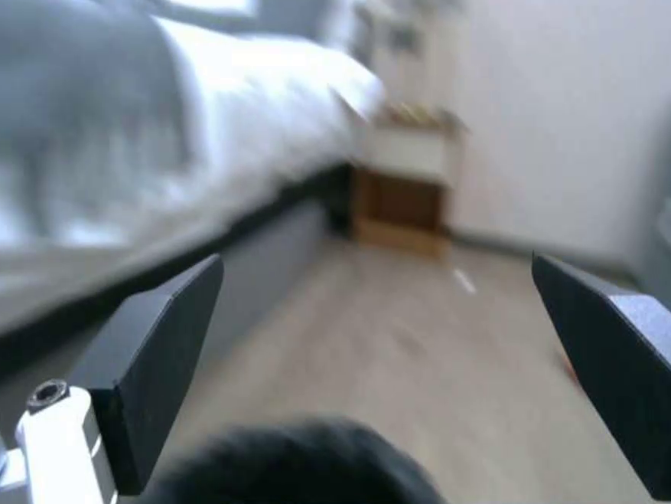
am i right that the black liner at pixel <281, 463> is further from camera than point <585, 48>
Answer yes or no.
no
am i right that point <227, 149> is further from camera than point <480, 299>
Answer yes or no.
no
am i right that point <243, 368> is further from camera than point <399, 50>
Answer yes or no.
no
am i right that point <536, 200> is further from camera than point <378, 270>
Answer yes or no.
yes
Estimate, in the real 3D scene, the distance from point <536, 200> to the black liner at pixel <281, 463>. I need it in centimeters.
Around 178 centimetres.
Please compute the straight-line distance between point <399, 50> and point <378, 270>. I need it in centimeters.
About 87 centimetres, straight-line.
